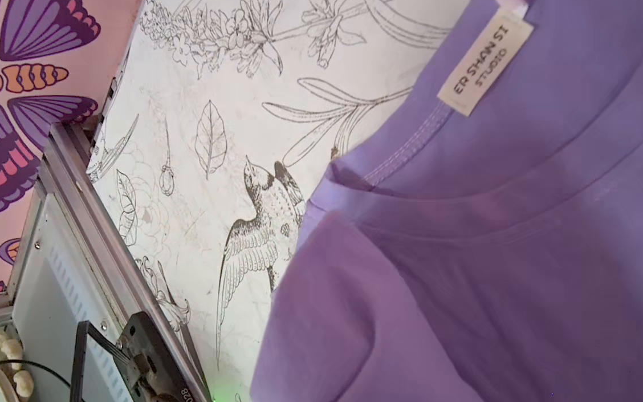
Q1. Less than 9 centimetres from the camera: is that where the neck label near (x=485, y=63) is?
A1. No

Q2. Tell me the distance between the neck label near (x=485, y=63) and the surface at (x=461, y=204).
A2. Somewhere around 5.8 centimetres.

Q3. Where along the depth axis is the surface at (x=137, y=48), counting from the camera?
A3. The surface at (x=137, y=48) sits about 31.4 centimetres away.

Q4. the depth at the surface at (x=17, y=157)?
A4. I'd estimate 39.9 centimetres.

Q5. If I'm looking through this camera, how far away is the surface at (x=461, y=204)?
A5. 18.1 centimetres, roughly.

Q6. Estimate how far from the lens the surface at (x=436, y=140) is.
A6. Depth: 18.7 centimetres.

